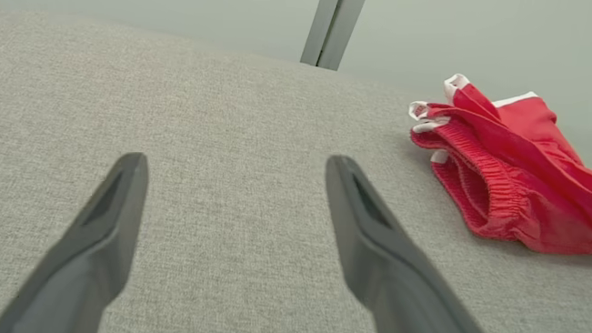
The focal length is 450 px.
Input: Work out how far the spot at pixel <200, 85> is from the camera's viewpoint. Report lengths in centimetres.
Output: 38.7cm
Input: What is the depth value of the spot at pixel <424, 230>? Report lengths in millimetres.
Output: 314mm
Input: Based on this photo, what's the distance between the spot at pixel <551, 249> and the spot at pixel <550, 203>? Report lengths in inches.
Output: 1.6in
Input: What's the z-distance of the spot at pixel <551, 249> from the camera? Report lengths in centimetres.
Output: 32.8cm
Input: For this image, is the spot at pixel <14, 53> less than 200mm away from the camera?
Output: no
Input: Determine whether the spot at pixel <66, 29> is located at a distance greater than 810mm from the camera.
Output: no
